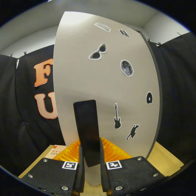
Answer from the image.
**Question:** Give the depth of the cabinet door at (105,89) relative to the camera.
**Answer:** 15.9 cm

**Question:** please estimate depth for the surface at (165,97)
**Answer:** 76.0 cm

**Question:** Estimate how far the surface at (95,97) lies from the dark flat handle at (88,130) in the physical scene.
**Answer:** 6.4 cm

